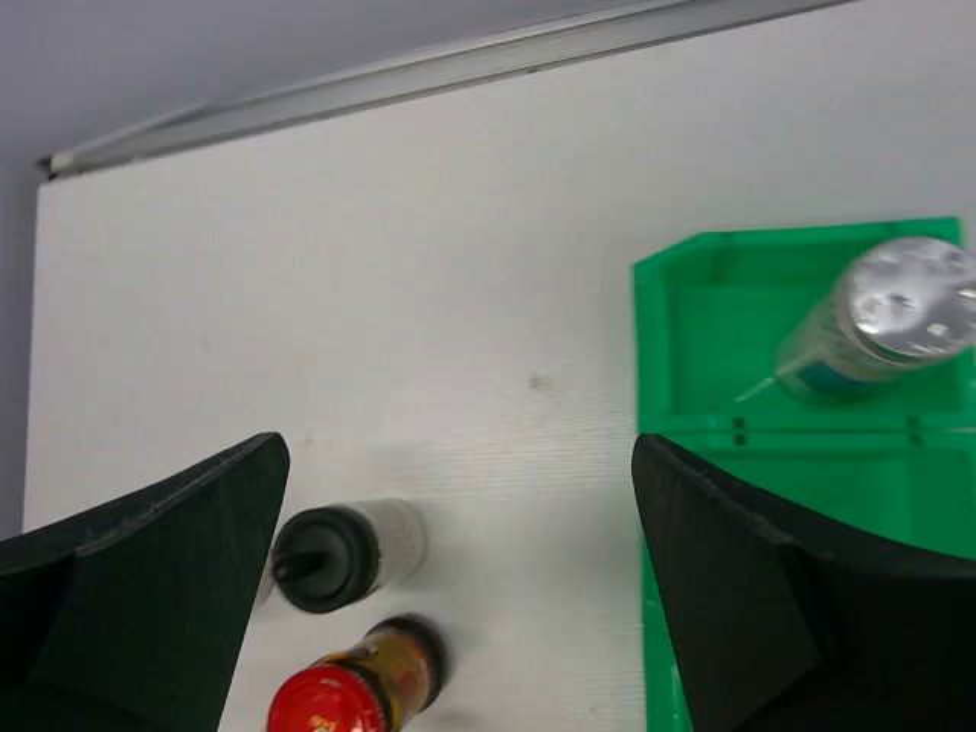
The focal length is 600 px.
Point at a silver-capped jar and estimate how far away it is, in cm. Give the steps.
Position in the image: (895, 316)
Opposite edges: (854, 263), (900, 374)
Size in the image = sqrt((900 - 854)^2 + (374 - 263)^2) = 120 px
Physical size ≈ 5.5 cm
Depth = focal length * physical size / size in the image = 600 * 5.5 / 120 = 27.5 cm
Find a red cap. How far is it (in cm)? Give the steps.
Position in the image: (327, 697)
Opposite edges: (275, 698), (377, 698)
Size in the image = 377 - 275 = 102 px
Physical size ≈ 5.6 cm
Depth = focal length * physical size / size in the image = 600 * 5.6 / 102 = 32.9 cm
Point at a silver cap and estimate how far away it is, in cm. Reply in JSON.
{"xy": [909, 290], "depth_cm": 26.0}
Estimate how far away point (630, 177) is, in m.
0.454
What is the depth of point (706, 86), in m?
0.452
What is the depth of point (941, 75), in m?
0.416
